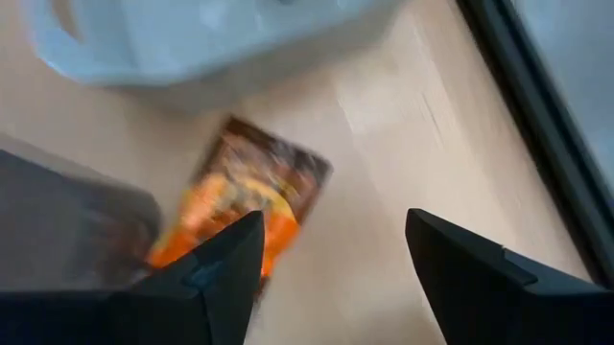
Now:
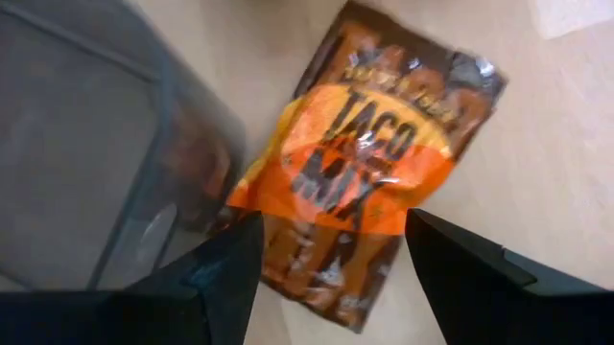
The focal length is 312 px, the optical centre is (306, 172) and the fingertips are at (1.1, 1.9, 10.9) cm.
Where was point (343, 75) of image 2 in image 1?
[225, 169]
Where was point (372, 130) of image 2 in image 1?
[247, 207]
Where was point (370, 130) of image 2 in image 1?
[246, 207]
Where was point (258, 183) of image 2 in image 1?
[169, 247]
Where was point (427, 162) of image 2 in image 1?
[282, 226]
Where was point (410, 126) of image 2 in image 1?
[268, 202]
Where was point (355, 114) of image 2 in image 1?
[232, 196]
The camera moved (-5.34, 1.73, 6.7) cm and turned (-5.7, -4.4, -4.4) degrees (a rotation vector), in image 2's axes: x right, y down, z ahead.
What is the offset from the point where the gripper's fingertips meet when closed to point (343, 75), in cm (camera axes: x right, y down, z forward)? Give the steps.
In image 1: (225, 169)
Lens distortion: small
Corrected for the turn = (225, 169) rotated by (5.7, 4.4, 4.4) degrees = (251, 133)
Disparity in x = 251 - 343 = -92 px
Pixels from centre = 251 - 306 = -55 px
Depth = (focal length * move right - pixels from centre * move ahead) / disparity = (312 * (-5.34) - (-55) * 6.7) / (-92) = (-1666.08 - (-368.5)) / (-92) = -1297.58 / (-92) = 14.1 cm
Right of the camera = (x - centre x) * depth / focal length = (343 - 306) * 14.1 / 312 = 1.7 cm
Down from the camera = (y - centre y) * depth / focal length = (75 - 172) * 14.1 / 312 = -4.4 cm
Offset = (right, down, depth) - fingertips = (1.7, -4.4, 14.1) - (1.1, 1.9, 10.9) = (0.6, -6.3, 3.2) cm
Is that point where the fingertips would close? no
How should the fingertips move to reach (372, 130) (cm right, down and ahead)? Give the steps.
In image 1: (247, 207)
Lens distortion: small
Corrected for the turn = (247, 207) rotated by (5.7, 4.4, 4.4) degrees = (270, 172)
Disparity in x = 270 - 372 = -102 px
Pixels from centre = 270 - 306 = -36 px
Depth = (focal length * move right - pixels from centre * move ahead) / disparity = (312 * (-5.34) - (-36) * 6.7) / (-102) = (-1666.08 - (-241.2)) / (-102) = -1424.88 / (-102) = 14.0 cm
Right of the camera = (x - centre x) * depth / focal length = (372 - 306) * 14.0 / 312 = 3.0 cm
Down from the camera = (y - centre y) * depth / focal length = (130 - 172) * 14.0 / 312 = -1.9 cm
Offset = (right, down, depth) - fingertips = (3.0, -1.9, 14.0) - (1.1, 1.9, 10.9) = (1.9, -3.8, 3.1) cm
Is that point where the fingertips would close? no
